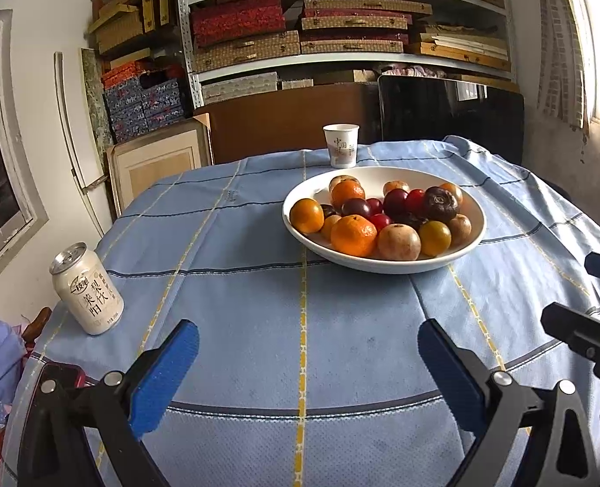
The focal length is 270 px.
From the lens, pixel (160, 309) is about 258 millimetres away.
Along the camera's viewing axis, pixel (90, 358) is 200 millimetres out.
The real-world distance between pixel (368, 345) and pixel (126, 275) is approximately 320 millimetres.
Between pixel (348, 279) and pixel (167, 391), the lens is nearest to pixel (167, 391).
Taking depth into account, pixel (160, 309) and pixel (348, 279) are 204 millimetres apart.
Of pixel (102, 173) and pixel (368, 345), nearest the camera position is pixel (368, 345).
